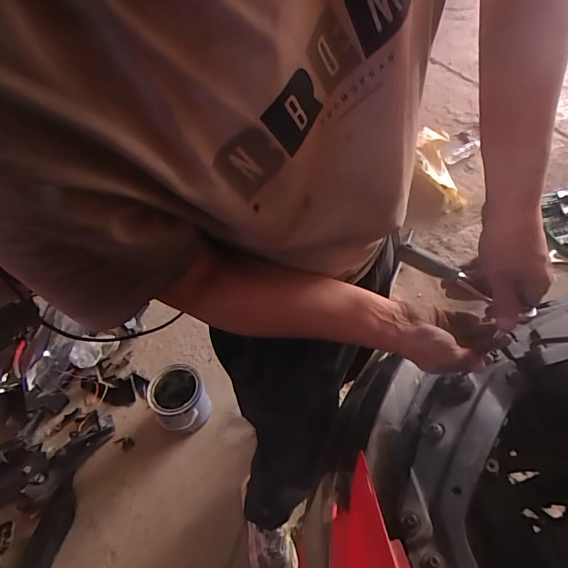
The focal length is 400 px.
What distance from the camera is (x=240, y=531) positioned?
105.7 centimetres

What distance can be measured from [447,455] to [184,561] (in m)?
0.876

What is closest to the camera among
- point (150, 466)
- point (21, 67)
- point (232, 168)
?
point (21, 67)

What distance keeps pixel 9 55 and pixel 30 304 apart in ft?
5.071

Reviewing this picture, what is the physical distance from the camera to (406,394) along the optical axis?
531mm

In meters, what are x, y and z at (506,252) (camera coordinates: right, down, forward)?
(0.209, -0.030, 0.378)

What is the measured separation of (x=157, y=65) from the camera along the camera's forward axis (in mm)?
200

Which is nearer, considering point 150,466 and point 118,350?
point 150,466

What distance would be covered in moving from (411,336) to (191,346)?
1.114 metres

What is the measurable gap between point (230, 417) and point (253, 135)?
1115 mm

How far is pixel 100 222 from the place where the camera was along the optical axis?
0.740ft

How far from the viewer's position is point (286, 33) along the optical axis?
0.724 feet

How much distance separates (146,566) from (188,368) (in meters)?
0.508

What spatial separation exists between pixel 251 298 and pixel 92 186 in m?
0.201

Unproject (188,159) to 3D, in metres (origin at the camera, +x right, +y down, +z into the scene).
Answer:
(-0.056, -0.073, 0.235)

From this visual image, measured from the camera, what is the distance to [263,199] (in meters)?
0.291

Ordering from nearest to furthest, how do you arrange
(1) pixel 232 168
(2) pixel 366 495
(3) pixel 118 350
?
(1) pixel 232 168, (2) pixel 366 495, (3) pixel 118 350

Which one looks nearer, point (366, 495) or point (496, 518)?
point (366, 495)

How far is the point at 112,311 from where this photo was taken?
31.2 cm

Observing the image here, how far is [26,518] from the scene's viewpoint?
1.083 meters

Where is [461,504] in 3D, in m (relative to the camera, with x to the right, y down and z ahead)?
(0.184, 0.228, 0.416)

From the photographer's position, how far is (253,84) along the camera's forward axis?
0.228 metres
